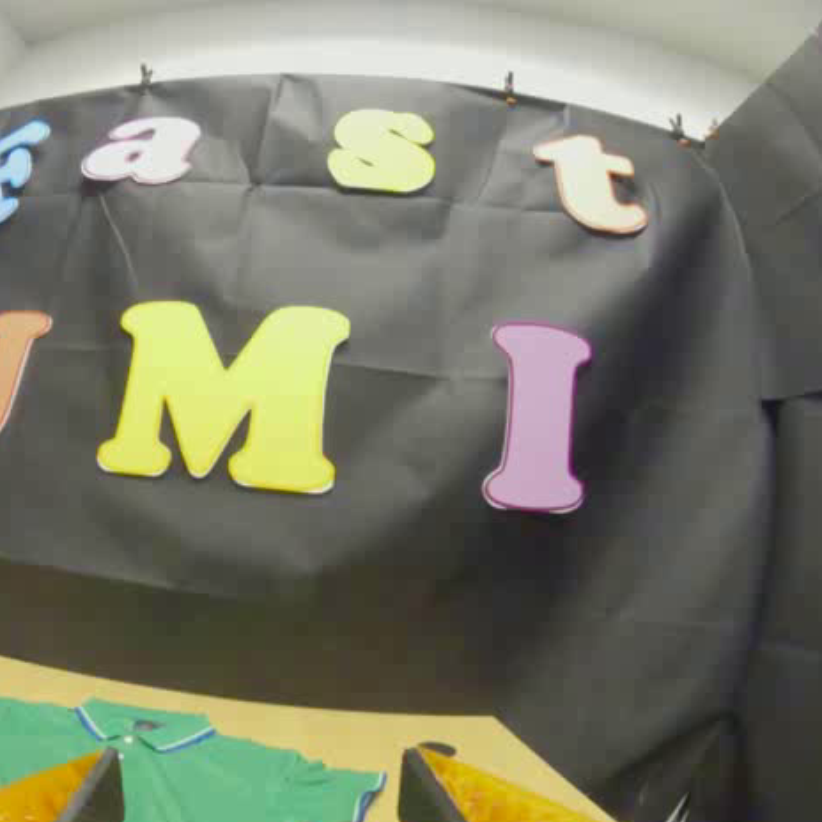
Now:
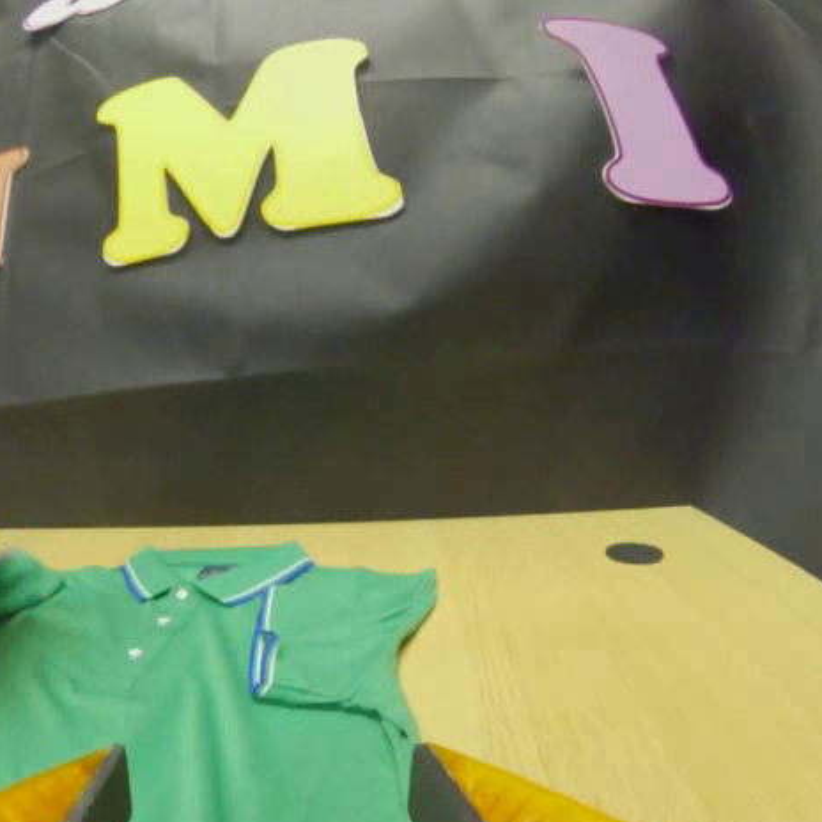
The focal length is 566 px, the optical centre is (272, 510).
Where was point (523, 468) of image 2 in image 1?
[370, 680]
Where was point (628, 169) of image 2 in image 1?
[504, 479]
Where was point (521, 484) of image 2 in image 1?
[367, 690]
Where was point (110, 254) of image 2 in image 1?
[103, 458]
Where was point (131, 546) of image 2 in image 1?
[80, 692]
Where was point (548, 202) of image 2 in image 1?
[435, 504]
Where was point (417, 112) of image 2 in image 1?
[368, 399]
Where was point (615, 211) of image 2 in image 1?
[485, 511]
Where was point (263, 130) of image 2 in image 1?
[248, 389]
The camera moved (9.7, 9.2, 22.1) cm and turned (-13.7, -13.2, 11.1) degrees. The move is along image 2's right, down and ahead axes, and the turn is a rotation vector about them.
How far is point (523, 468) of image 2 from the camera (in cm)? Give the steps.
Match in image 1: (370, 680)
Lens distortion: too large to triangulate
Depth by eye ≈ 53.0 cm
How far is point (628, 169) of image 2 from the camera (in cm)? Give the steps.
Match in image 1: (504, 479)
Lens distortion: too large to triangulate
Depth by eye ≈ 36.8 cm
